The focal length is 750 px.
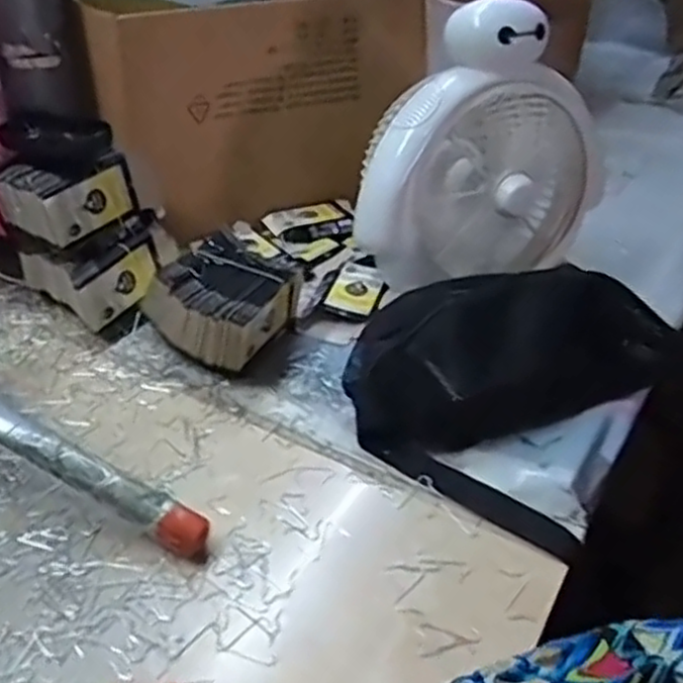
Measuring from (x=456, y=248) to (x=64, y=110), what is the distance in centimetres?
41.3

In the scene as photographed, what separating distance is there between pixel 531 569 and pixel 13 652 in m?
0.32

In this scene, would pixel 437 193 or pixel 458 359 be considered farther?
pixel 437 193

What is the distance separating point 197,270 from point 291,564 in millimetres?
277

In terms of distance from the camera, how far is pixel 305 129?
872 millimetres

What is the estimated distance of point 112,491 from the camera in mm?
483

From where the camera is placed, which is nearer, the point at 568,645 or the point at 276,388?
the point at 568,645

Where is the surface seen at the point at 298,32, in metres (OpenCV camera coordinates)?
(-0.045, -0.320, 0.756)

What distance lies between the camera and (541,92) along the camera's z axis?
660 mm

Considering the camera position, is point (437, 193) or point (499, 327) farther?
point (437, 193)

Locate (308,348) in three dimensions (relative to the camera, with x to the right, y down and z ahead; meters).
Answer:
(-0.030, 0.005, 0.647)

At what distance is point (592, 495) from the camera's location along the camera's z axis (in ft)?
1.86

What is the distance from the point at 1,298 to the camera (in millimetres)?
729

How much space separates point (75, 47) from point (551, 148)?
0.47 metres

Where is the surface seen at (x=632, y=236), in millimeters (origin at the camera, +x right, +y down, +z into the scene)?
(363, -135, 990)

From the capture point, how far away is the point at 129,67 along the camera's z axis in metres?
0.70

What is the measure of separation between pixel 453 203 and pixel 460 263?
2.63 inches

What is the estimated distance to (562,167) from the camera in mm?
734

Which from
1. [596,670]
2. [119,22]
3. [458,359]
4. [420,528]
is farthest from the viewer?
[119,22]

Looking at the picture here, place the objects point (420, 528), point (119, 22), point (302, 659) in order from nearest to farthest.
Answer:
1. point (302, 659)
2. point (420, 528)
3. point (119, 22)

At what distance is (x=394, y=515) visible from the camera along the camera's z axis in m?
0.53

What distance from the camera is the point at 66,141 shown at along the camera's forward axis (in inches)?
25.81

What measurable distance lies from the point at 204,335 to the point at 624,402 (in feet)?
1.10
